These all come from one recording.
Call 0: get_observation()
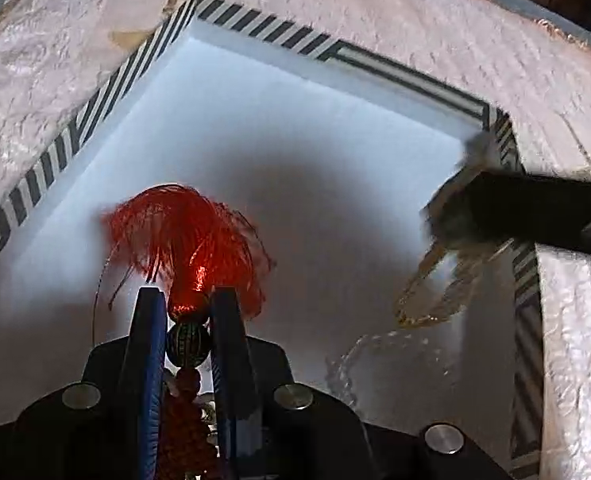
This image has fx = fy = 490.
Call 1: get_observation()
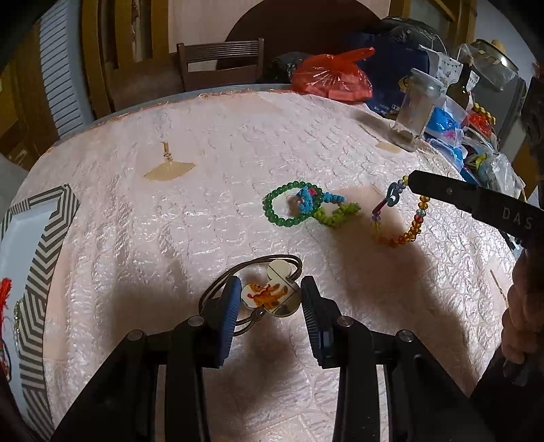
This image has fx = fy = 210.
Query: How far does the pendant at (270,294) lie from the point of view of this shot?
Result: 4.7 in
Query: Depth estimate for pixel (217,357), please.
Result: 2.5 in
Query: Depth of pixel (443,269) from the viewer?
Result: 7.1 in
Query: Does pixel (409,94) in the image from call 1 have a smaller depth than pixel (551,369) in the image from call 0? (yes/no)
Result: No
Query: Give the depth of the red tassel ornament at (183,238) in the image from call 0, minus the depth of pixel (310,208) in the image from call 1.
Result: -2.2 in
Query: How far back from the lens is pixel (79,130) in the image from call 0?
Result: 7.7 in
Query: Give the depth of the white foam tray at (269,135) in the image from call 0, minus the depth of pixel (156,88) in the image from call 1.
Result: -16.1 in
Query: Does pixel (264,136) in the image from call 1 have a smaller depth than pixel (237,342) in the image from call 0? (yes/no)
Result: No
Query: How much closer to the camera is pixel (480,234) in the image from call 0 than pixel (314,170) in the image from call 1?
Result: 5.2 in
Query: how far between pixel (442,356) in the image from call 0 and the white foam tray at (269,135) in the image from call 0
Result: 5.9 in
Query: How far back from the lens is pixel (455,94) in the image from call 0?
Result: 11.8 in
